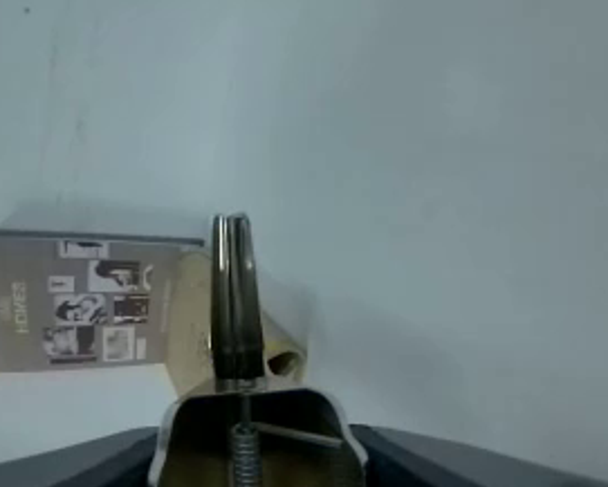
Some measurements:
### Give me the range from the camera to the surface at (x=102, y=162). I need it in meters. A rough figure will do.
It's 0.34 m away.

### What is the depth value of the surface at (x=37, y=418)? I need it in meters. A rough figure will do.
Its depth is about 0.37 m.

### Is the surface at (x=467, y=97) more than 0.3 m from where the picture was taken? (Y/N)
N

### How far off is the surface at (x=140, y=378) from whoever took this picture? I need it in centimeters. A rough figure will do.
Somewhere near 45 cm.

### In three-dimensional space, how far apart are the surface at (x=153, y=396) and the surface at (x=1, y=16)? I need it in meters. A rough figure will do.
That's roughly 0.54 m.

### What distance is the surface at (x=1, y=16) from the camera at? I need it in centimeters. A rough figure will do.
That's 23 cm.

